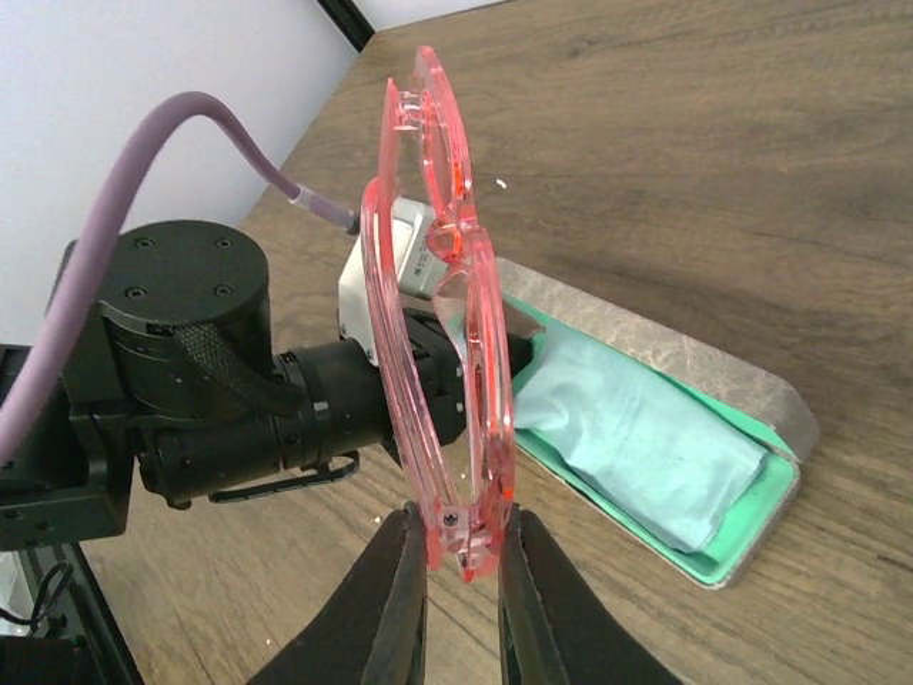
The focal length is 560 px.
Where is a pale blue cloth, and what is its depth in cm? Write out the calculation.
Location: (642, 441)
Endpoints: (532, 369), (729, 505)
Size in the image = √((729 − 532)² + (505 − 369)²) = 239 px
Real size ≈ 11.9 cm
Depth = focal length × real size ÷ size in the image = 560 × 11.9 ÷ 239 = 27.9 cm
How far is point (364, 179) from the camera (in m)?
0.581
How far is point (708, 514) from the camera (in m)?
0.236
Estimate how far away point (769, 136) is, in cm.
33.4
